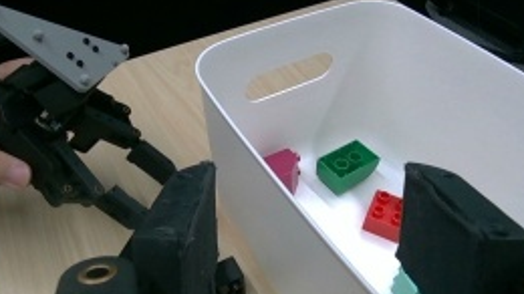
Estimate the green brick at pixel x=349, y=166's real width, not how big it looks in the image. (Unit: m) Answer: 0.038 m
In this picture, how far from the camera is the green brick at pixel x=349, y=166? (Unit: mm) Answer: 392 mm
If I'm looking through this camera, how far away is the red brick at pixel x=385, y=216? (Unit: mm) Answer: 355 mm
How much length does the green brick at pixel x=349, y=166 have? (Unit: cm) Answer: 5.4 cm
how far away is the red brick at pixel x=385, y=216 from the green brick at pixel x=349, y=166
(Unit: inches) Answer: 2.4 in
